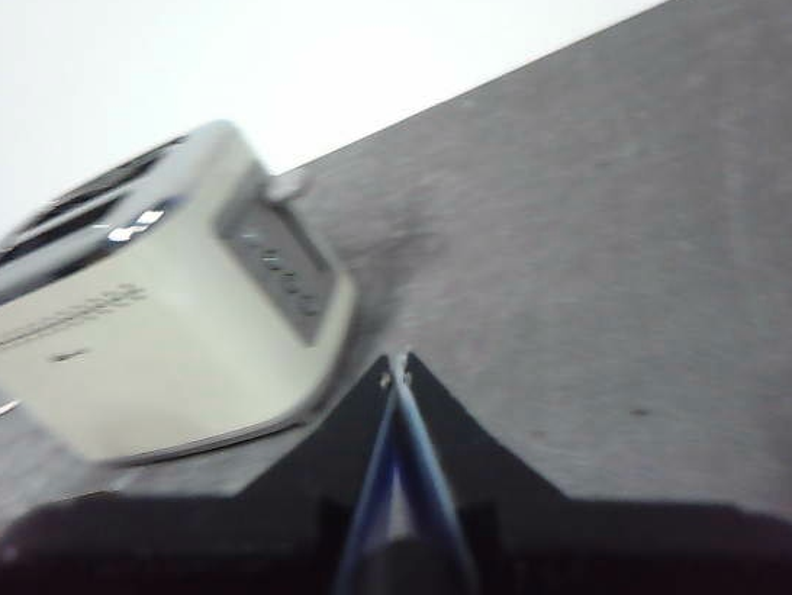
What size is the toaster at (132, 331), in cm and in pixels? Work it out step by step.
True size ≈ 24.7 cm
Edges: (2, 396), (317, 240)
Size in pixels = √((317 - 2)² + (396 - 240)²) = 352 px
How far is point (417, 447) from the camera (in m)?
0.10
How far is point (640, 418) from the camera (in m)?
0.32
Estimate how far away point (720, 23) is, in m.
0.60
